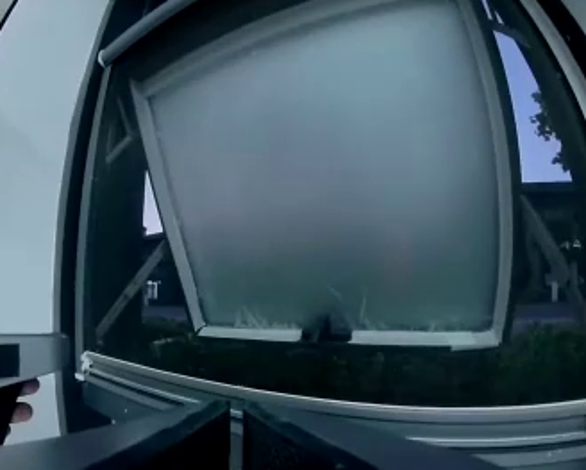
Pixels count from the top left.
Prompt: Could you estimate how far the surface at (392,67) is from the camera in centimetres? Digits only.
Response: 49.7

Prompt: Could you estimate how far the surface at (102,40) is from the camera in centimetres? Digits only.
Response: 56.5

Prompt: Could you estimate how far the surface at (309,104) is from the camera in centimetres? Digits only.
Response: 55.5

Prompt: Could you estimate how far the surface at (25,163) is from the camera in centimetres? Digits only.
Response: 39.5

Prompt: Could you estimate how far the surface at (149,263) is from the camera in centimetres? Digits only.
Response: 62.5

